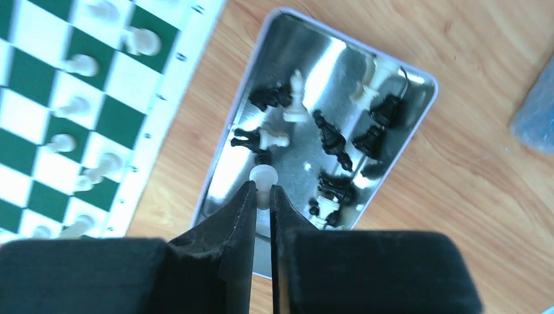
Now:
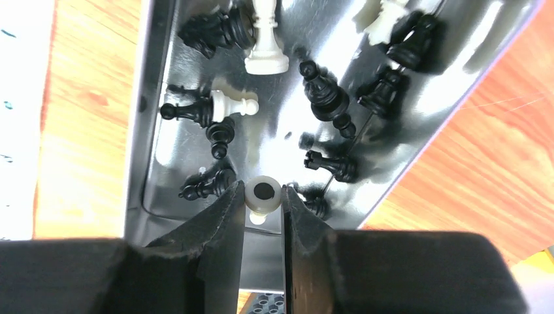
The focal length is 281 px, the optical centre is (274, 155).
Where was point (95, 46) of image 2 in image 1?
[201, 106]
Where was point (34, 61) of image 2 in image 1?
[169, 112]
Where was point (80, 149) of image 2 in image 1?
[176, 166]
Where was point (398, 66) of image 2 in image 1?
[380, 125]
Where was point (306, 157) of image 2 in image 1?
[319, 184]
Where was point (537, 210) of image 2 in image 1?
[527, 257]
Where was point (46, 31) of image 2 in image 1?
[180, 97]
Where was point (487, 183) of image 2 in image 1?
[470, 223]
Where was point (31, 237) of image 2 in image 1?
[126, 229]
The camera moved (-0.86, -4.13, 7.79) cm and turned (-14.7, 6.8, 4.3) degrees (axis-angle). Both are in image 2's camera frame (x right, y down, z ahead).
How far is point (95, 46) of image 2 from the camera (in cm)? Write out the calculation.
In image 1: (201, 106)
Lens distortion: small
With the camera's turn undone = (201, 106) rotated by (14.7, -6.8, -4.3) degrees = (149, 30)
Disparity in x = 149 - 95 = 54 px
Pixels from centre = 149 - 274 = -125 px
Depth = (focal length * move right - pixels from centre * move ahead) / disparity = (281 * (-0.86) - (-125) * 7.79) / 54 = (-241.66 - (-973.75)) / 54 = 732.09 / 54 = 13.6 cm
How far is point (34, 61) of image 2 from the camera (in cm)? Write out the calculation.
In image 1: (169, 112)
Lens distortion: small
With the camera's turn undone = (169, 112) rotated by (14.7, -6.8, -4.3) degrees = (113, 39)
Disparity in x = 113 - 34 = 79 px
Pixels from centre = 113 - 274 = -161 px
Depth = (focal length * move right - pixels from centre * move ahead) / disparity = (281 * (-0.86) - (-161) * 7.79) / 79 = (-241.66 - (-1254.19)) / 79 = 1012.53 / 79 = 12.8 cm
